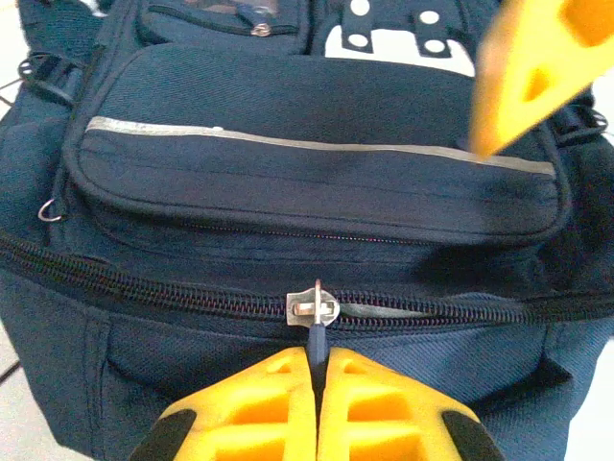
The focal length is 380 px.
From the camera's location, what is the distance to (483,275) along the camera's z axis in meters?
0.176

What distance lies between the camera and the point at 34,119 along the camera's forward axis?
20.2cm

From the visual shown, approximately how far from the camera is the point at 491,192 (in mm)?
176

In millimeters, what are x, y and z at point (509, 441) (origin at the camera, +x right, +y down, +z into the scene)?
(63, 64, 116)

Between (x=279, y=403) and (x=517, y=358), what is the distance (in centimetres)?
8.4

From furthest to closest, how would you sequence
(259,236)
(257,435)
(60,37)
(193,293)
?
(60,37)
(259,236)
(193,293)
(257,435)

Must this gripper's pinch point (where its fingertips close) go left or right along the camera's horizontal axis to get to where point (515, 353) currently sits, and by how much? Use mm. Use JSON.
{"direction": "right", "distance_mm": 63}

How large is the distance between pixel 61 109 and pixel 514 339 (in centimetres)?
25.0

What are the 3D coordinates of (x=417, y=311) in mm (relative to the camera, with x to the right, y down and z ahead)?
(31, 22, 103)

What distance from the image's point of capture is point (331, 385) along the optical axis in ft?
0.237

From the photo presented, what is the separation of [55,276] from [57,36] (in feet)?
0.710

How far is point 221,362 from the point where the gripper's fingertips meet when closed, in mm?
27

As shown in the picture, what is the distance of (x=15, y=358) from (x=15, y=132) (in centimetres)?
11.4

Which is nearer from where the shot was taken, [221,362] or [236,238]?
[221,362]

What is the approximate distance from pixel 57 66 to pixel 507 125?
25.6 centimetres

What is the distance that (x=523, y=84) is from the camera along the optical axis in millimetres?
74

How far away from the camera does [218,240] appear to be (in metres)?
0.165

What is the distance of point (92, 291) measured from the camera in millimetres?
106

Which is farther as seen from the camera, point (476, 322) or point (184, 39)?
point (184, 39)

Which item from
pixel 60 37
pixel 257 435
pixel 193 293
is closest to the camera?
pixel 257 435

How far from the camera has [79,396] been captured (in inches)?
4.88

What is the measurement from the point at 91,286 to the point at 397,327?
8.6 cm

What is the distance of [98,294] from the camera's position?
0.106 metres

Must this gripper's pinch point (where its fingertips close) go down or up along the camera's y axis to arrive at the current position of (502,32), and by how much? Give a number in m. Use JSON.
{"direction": "up", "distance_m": 0.076}

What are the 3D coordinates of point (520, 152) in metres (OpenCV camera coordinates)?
(0.108, -0.040, 0.189)

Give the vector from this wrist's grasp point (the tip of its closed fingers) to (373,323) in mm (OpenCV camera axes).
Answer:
(17, -10, 9)

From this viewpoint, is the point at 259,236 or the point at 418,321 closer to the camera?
the point at 418,321
